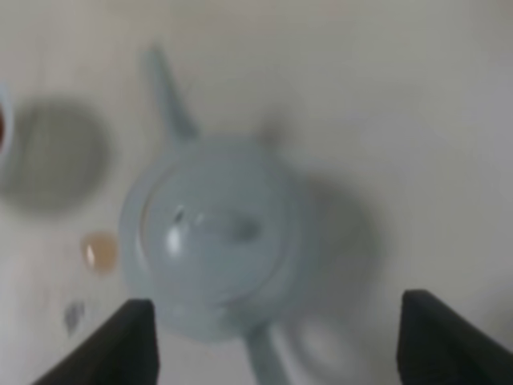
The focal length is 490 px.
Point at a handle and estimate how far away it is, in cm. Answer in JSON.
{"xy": [182, 128], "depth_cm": 23.3}
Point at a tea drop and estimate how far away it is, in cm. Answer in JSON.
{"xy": [98, 246], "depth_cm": 22.4}
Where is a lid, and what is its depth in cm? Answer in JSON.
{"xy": [218, 212], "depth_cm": 22.5}
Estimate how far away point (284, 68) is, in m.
0.239
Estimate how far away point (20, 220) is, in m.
0.226
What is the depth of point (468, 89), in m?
0.237
